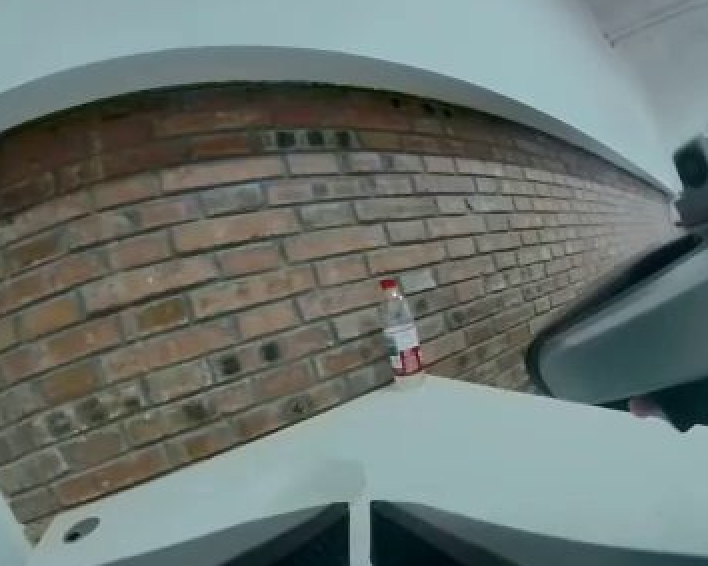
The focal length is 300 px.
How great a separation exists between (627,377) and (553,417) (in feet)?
1.137

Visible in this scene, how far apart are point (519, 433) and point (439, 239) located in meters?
0.527

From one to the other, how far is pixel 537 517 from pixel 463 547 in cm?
21.9

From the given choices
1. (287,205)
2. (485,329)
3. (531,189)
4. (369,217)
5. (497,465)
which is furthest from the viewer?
(531,189)

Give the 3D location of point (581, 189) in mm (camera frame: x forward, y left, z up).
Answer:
(1251, -1039, 488)

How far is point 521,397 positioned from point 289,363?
0.408 metres

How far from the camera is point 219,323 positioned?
49.7 centimetres

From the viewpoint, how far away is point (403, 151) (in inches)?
29.48

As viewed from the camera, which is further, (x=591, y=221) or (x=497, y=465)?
(x=591, y=221)

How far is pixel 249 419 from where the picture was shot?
48.7 cm

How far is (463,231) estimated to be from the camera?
807 millimetres

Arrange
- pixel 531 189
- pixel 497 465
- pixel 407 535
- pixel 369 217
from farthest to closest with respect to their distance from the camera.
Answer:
pixel 531 189
pixel 369 217
pixel 497 465
pixel 407 535

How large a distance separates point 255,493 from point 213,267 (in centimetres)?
37.7

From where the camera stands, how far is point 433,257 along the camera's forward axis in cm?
74.2

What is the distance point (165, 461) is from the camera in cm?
40.5

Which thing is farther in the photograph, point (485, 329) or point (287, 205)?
point (485, 329)

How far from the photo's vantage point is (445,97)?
0.763 meters

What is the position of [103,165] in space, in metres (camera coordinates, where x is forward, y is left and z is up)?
(0.446, 0.431, 0.233)

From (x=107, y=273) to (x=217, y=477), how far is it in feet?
1.252

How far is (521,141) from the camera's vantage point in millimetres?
1031

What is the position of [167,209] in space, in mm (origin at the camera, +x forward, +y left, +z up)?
(489, 321, 142)

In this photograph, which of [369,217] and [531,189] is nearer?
[369,217]

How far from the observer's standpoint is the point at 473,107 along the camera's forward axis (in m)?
0.834
